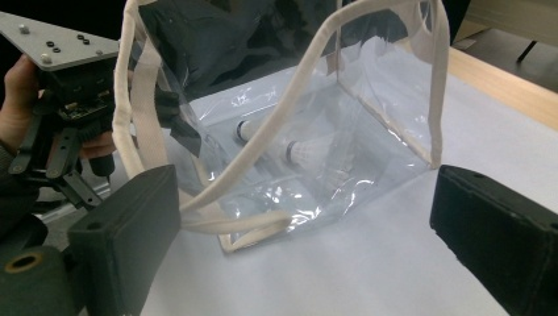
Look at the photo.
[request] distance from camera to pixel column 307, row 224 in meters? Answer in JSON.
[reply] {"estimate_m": 0.29}
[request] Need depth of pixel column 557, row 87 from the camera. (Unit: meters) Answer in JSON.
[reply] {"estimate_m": 1.38}
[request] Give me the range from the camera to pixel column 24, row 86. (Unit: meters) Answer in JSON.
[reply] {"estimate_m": 0.22}
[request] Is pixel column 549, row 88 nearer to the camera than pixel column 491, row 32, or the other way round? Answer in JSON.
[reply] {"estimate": "pixel column 549, row 88"}
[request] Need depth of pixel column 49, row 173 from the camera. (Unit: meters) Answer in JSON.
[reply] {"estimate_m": 0.21}
